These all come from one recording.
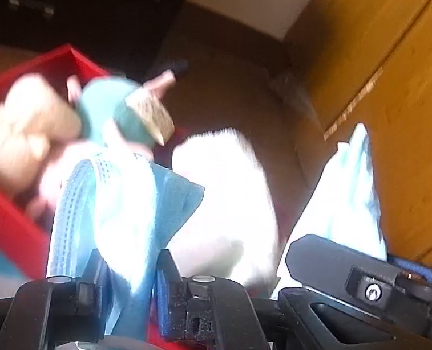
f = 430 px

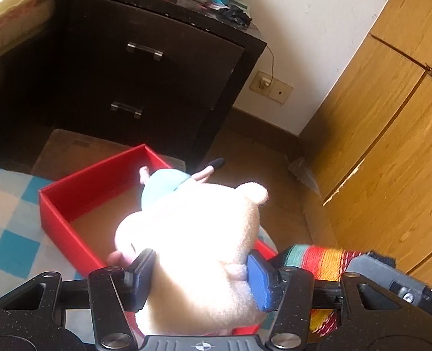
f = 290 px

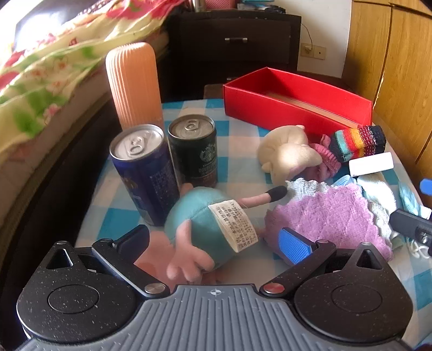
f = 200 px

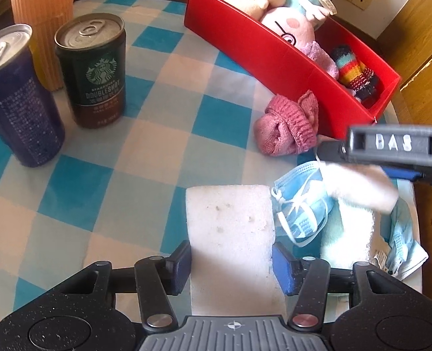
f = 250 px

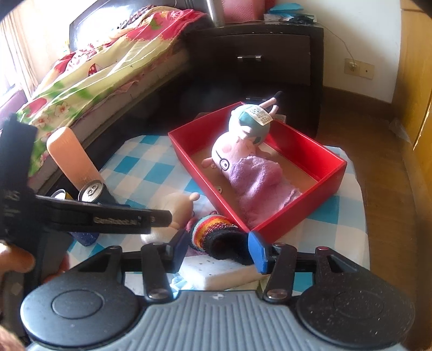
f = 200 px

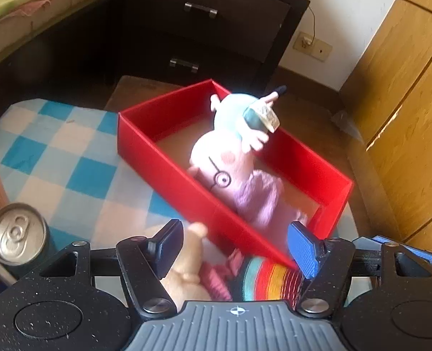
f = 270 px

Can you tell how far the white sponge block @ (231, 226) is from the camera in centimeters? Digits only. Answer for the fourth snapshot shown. 13.8
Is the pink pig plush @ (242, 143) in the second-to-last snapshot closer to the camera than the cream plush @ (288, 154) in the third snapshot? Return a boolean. False
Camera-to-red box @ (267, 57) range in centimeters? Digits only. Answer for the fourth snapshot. 24.9
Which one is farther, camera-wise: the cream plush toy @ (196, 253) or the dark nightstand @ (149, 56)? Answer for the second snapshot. dark nightstand
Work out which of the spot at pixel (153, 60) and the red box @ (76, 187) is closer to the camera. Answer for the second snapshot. red box @ (76, 187)
